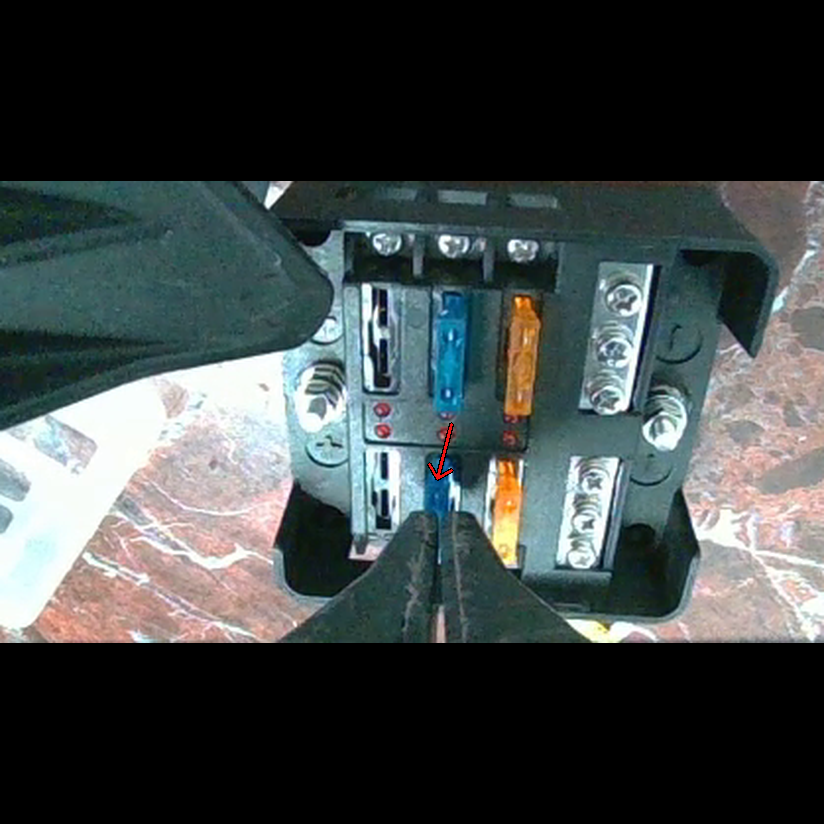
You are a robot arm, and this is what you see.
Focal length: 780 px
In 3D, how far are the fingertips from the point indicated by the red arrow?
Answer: 0.4 inches
